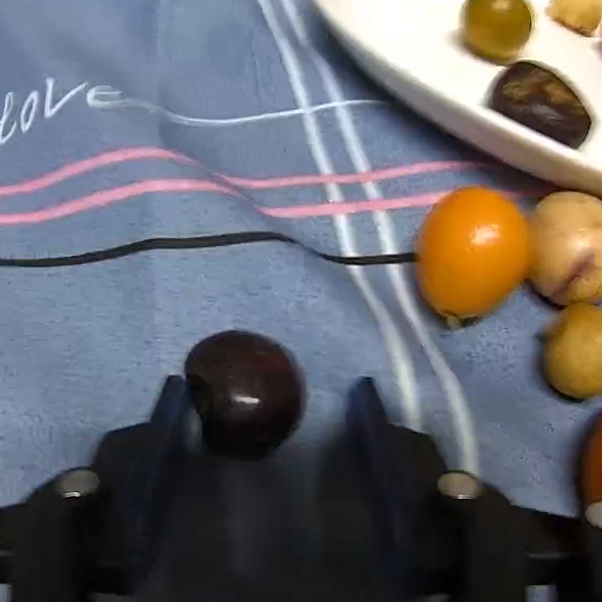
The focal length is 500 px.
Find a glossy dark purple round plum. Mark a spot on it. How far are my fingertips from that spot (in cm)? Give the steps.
Where the fingertips would meet: pixel (264, 392), depth ≈ 13.1 cm
Glossy dark purple round plum: pixel (244, 392), depth ≈ 11.0 cm
Forward = object depth - fingertip depth = 11.0 - 13.1 = -2.1 cm
Right of the fingertips ≈ -0.4 cm
Down from the fingertips ≈ -0.5 cm
Straight-line distance = sqrt(forward^2 + right^2 + down^2) = sqrt((-2.1)^2 + (-0.4)^2 + (-0.5)^2) = 2.2 cm
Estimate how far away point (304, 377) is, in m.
0.131
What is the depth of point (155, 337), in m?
0.137
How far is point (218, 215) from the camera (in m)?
0.154
